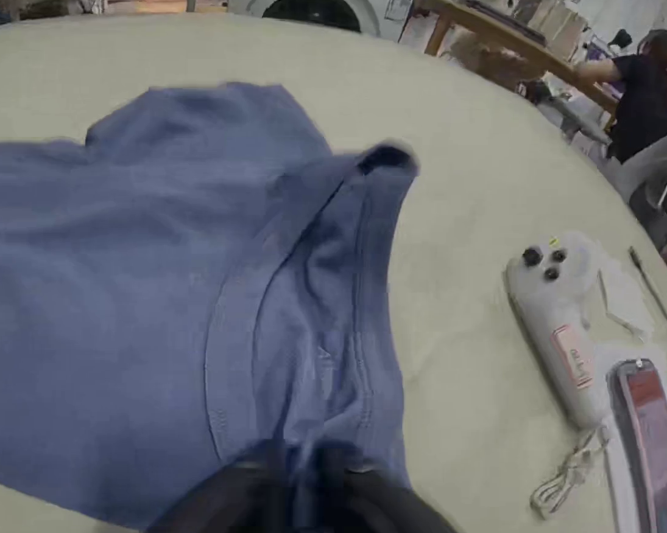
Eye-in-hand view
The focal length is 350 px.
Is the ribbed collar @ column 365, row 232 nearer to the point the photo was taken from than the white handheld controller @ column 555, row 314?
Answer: yes
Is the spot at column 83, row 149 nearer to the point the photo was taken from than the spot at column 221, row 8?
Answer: yes
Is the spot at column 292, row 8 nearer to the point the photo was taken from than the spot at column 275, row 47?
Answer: no
